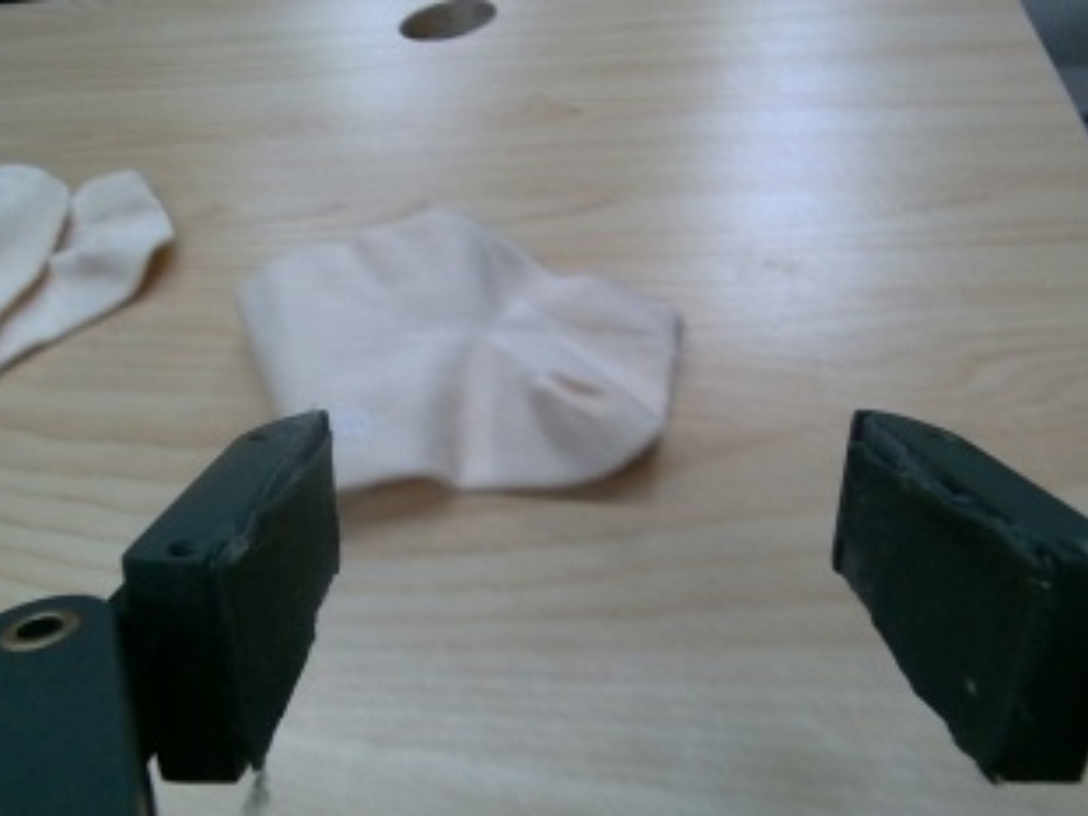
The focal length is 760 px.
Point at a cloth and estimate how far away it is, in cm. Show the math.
Location: (484, 365)
Edges: (253, 350), (676, 350)
Span in the image = 676 − 253 = 423 px
Actual span ≈ 11.3 cm
Distance = focal length × actual span ÷ span in the image = 760 × 11.3 ÷ 423 = 20.3 cm
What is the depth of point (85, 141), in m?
0.348
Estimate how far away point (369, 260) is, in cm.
21.3
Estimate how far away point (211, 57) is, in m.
0.394
